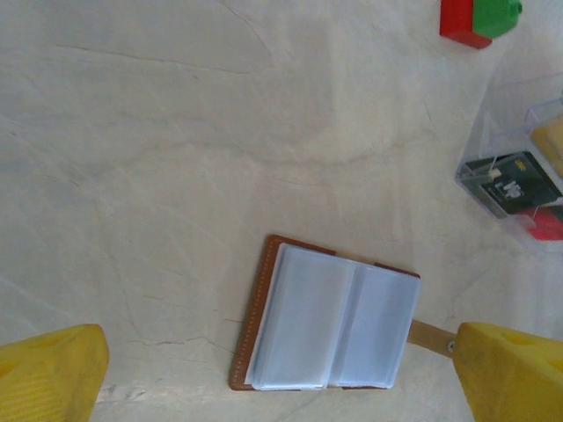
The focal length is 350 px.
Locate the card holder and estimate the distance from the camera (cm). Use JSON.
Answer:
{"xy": [330, 324], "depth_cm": 25.2}

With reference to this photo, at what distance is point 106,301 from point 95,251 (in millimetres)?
28

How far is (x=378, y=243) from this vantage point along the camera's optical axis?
283mm

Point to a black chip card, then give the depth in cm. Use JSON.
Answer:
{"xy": [511, 185], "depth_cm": 32.3}

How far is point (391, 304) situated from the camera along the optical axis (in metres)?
0.281

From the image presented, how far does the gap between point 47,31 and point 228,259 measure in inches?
5.90

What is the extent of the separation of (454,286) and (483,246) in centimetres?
6.0

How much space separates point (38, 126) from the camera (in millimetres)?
162

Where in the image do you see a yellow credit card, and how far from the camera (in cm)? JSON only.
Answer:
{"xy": [550, 141], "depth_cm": 30.3}

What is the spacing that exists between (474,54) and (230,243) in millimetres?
300

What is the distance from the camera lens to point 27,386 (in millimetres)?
65

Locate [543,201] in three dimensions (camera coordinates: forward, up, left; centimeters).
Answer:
(33.5, 1.0, -26.1)

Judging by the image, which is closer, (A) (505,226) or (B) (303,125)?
(B) (303,125)

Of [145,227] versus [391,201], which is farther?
[391,201]

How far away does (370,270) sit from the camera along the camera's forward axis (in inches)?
10.61

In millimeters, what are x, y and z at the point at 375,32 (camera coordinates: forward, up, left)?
(264, 139, -76)

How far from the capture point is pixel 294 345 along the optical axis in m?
0.237

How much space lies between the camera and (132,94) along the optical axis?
18.1 centimetres

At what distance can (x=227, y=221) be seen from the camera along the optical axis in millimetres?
215

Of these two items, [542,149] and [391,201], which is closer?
[391,201]
